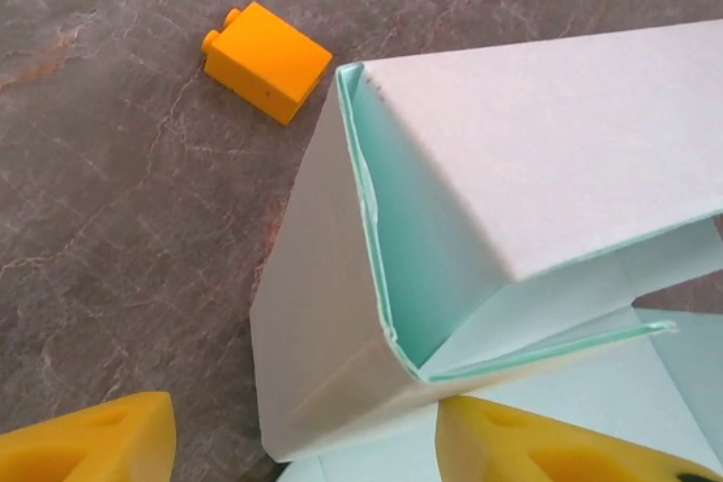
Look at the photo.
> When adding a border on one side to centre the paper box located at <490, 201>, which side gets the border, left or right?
Right.
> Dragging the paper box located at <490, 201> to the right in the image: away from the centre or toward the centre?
Away from the centre.
